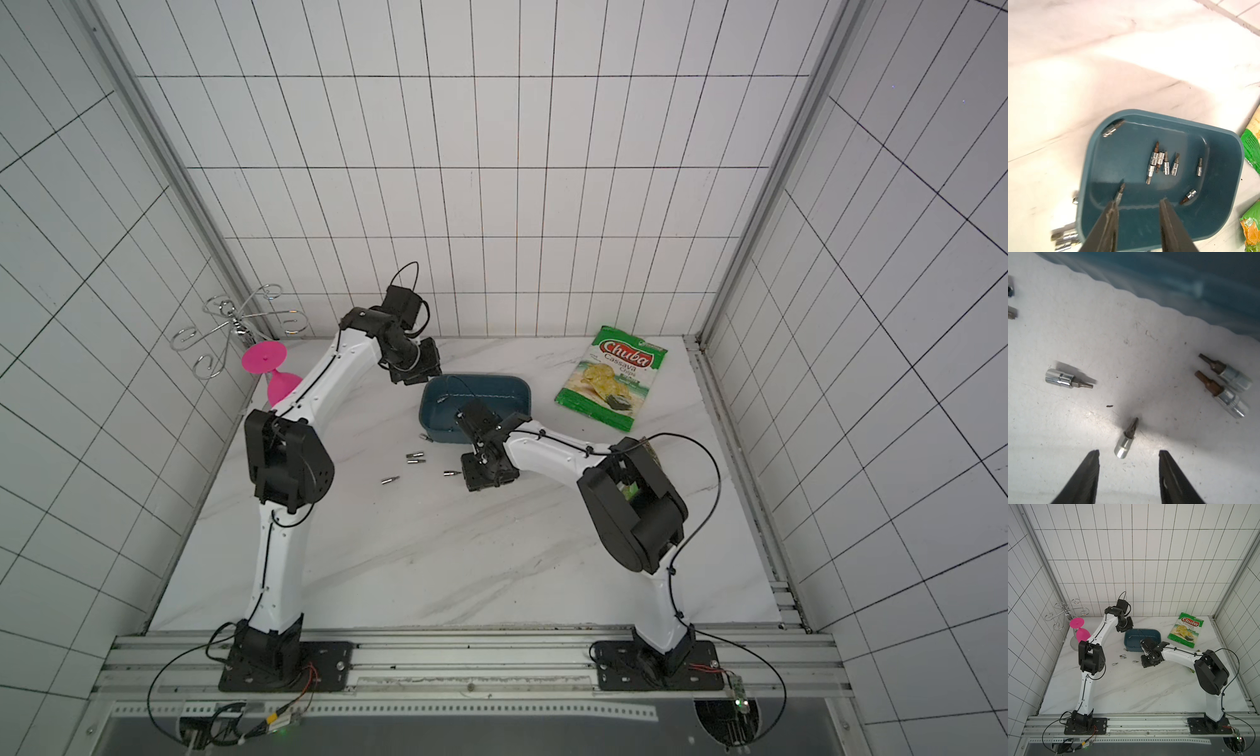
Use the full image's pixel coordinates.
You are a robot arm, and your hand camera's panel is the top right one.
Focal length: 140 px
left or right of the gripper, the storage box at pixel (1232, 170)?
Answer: I'd say right.
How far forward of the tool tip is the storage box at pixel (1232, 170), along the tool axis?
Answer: Approx. 0.112 meters.
